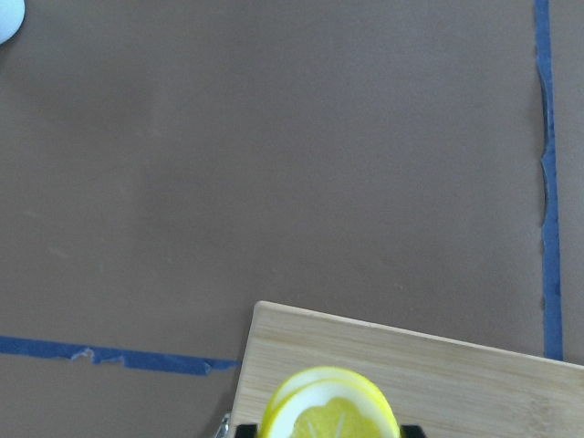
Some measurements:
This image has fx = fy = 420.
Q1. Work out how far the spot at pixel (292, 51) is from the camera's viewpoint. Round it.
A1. 29 centimeters

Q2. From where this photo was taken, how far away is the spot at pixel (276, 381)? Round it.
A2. 23 centimeters

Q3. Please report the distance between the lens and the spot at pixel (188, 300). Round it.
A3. 26 centimeters

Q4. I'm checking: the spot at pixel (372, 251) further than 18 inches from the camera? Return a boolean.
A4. false

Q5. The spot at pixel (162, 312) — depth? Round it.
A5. 26 centimeters

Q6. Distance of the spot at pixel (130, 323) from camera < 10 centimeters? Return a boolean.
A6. false

